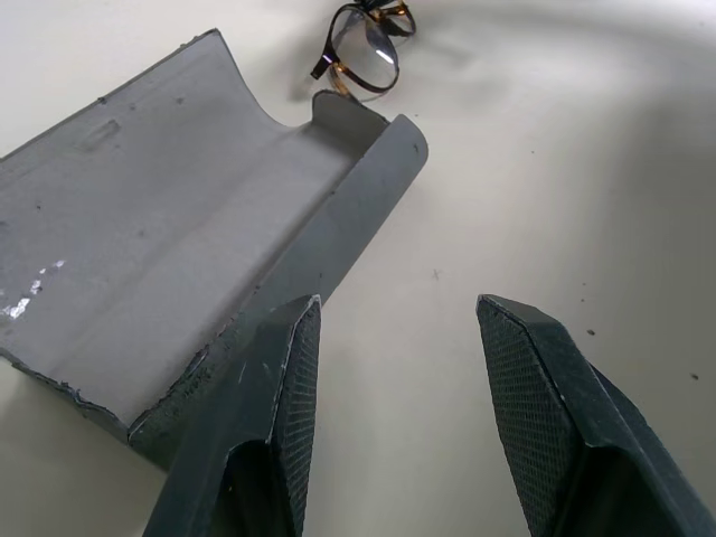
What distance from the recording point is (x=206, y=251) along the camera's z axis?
0.170m

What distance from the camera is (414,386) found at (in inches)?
5.46

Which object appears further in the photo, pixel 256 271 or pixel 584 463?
pixel 256 271

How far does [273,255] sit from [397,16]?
19.3 cm

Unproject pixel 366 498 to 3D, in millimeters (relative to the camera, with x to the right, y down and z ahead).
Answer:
(2, 59, 115)

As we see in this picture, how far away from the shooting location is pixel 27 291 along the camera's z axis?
15.1cm

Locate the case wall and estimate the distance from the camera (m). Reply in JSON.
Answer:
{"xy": [336, 224], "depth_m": 0.149}

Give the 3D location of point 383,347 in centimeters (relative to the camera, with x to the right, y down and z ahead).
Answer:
(0.8, 2.6, 14.9)

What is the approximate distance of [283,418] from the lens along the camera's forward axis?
0.210ft

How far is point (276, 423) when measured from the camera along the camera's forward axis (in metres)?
0.062

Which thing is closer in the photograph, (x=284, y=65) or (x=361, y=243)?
(x=361, y=243)

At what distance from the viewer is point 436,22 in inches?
11.36

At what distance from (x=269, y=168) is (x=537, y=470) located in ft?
0.546

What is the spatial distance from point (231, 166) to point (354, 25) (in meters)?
0.116

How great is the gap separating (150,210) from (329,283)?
0.286 feet

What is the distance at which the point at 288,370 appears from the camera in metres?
0.071

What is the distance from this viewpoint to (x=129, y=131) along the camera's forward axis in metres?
0.178

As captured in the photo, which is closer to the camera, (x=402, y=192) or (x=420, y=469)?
(x=420, y=469)
